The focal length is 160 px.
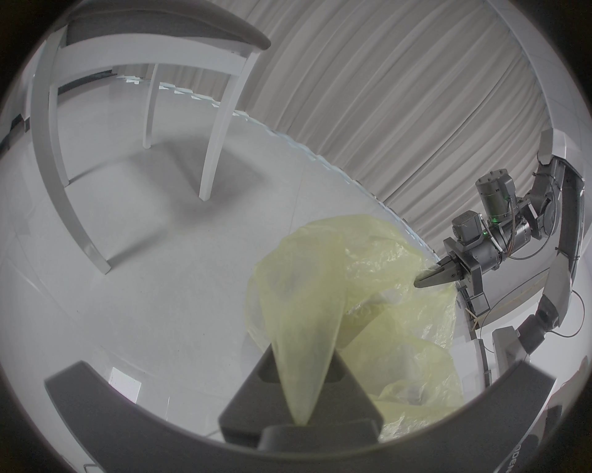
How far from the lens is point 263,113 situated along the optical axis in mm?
1069

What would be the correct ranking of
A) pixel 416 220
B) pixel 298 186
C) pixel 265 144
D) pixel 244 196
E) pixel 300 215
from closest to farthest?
pixel 244 196, pixel 300 215, pixel 298 186, pixel 265 144, pixel 416 220

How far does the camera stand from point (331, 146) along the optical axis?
3.964ft

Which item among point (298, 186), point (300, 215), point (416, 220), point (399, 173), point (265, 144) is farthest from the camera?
point (416, 220)

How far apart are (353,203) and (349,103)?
2.507ft

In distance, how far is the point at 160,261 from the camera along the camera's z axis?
0.289 metres

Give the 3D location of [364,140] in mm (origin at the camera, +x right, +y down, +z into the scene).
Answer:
(559, -797, 1132)

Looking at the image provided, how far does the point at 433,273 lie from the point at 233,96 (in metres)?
0.471

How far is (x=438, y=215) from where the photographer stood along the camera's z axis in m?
1.414

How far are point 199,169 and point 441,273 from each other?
0.725 m

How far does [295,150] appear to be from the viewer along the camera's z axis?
45.26 inches

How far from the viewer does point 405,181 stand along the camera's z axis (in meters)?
1.298

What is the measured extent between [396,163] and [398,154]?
0.082m

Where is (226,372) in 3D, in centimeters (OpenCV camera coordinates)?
(-13.7, 26.3, 23.7)

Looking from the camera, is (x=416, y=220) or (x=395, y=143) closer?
(x=395, y=143)

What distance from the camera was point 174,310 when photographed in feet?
0.838

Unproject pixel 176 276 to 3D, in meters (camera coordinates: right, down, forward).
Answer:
(-0.263, 0.084, 0.295)

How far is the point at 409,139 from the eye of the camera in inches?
40.85

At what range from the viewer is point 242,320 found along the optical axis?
32.1cm

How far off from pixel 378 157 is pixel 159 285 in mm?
1585

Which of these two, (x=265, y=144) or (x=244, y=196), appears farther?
(x=265, y=144)

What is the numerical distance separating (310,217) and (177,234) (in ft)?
1.679

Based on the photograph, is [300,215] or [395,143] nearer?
[300,215]
